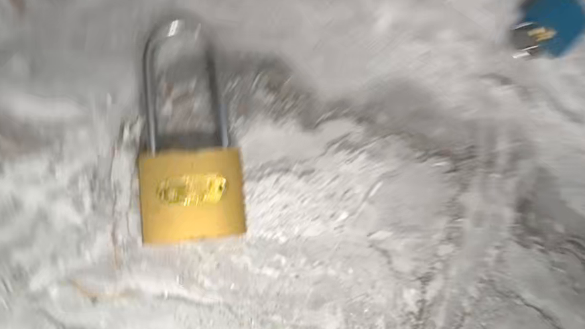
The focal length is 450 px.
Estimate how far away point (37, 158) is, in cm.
24.3
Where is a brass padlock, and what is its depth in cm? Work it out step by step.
Position in the image: (191, 183)
Edges: (179, 17), (194, 239)
Size in pixels = √((194 − 179)² + (239 − 17)²) = 223 px
Physical size ≈ 11.9 cm
Distance from the camera = focal length × physical size / size in pixels = 450 × 11.9 / 223 = 24.0 cm
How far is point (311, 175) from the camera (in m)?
0.268
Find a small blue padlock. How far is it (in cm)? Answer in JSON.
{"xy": [553, 24], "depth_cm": 29.3}
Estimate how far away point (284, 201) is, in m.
0.264
